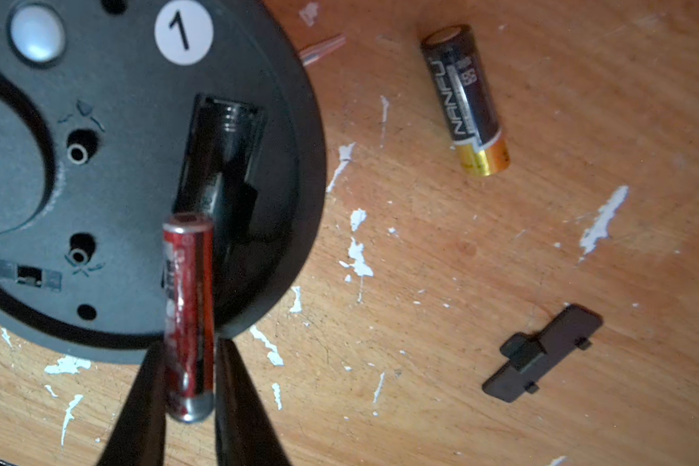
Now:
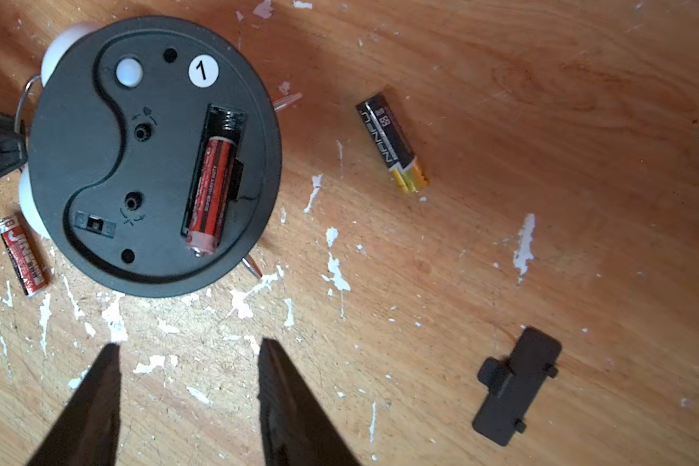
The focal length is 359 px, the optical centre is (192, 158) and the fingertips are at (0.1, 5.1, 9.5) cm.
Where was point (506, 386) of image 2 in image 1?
[529, 358]
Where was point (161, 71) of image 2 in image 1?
[101, 32]
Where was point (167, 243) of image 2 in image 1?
[142, 295]
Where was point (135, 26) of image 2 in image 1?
out of view
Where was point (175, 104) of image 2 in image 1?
[135, 95]
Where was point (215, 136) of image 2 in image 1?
[210, 149]
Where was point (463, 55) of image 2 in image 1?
out of view
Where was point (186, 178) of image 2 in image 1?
[163, 214]
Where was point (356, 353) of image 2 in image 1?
[370, 333]
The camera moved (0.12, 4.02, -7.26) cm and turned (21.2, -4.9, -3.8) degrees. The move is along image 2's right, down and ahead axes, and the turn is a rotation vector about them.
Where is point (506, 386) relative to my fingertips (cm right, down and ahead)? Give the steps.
Match in image 1: (529, 358)
Lens distortion: small
Without the rotation = (529, 358) rotated by (-21.2, 4.9, 3.8) degrees = (731, 679)
Shift in y = 679 - 386 = 293 px
Pixels from centre = 679 - 158 = 521 px
Depth = (focal length * move down - pixels from centre * move ahead) / shift = (359 * 4.02 - 521 * (-7.26)) / 293 = (1443.18 - (-3782.46)) / 293 = 5225.64 / 293 = 17.8 cm
Right of the camera ~ 15.6 cm
Down from the camera ~ 10.6 cm
From the fingertips = (right, down, depth) - fingertips = (15.6, 10.6, 17.8) - (0.1, 5.1, 9.5) = (15.5, 5.5, 8.3) cm
Between the fingers? no
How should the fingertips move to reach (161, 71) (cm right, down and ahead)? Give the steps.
Match in image 1: (101, 32)
Lens distortion: small
Without the rotation = (101, 32) rotated by (-21.2, 4.9, 3.8) degrees = (141, 166)
Shift in y = 166 - 71 = 95 px
Pixels from centre = 166 - 158 = 8 px
Depth = (focal length * move down - pixels from centre * move ahead) / shift = (359 * 4.02 - 8 * (-7.26)) / 95 = (1443.18 - (-58.08)) / 95 = 1501.26 / 95 = 15.8 cm
Right of the camera ~ -1.4 cm
Down from the camera ~ -3.6 cm
From the fingertips = (right, down, depth) - fingertips = (-1.4, -3.6, 15.8) - (0.1, 5.1, 9.5) = (-1.5, -8.7, 6.3) cm
Between the fingers? no
